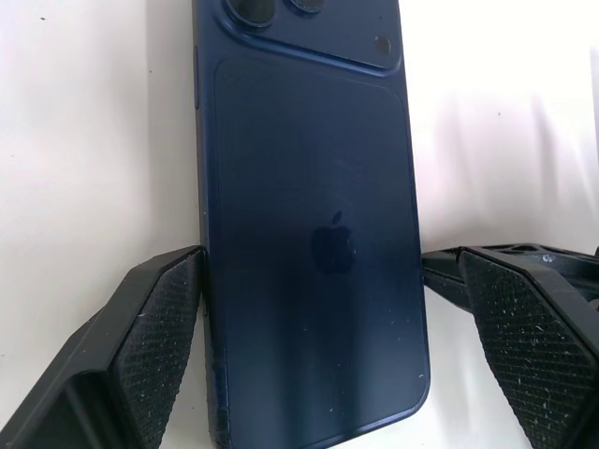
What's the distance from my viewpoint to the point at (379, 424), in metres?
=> 0.112 m.
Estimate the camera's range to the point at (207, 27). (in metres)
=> 0.092 m.
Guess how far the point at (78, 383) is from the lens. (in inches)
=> 2.2 in.
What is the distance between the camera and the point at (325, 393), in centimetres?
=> 10.0 cm.
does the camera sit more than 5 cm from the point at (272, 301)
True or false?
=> True.
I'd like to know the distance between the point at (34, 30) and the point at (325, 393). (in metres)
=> 0.119 m.
